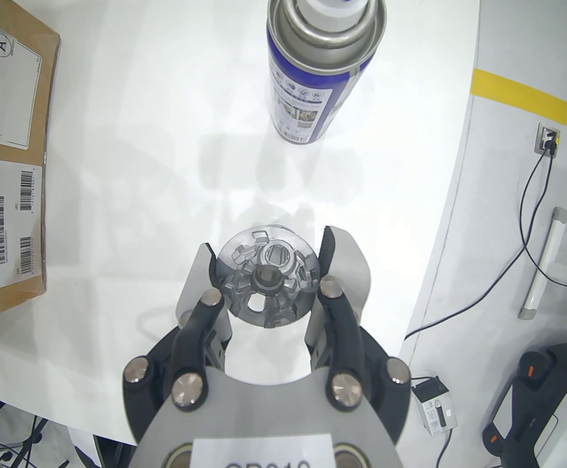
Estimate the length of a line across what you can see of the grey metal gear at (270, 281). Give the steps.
Physical size ≈ 4.9 cm
Edge pixels: (257, 227), (281, 325)
Apparent size = √((281 - 257)² + (325 - 227)²) = 101 px
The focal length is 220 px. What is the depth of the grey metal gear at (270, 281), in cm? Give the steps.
Depth = focal length · physical size / apparent size = 220 · 4.9 / 101 = 10.7 cm
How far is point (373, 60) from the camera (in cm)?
15.4
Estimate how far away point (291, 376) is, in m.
0.204
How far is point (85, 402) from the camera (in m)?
0.217
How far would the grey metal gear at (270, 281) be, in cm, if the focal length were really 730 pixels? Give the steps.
Depth = focal length · physical size / apparent size = 730 · 4.9 / 101 = 35.4 cm
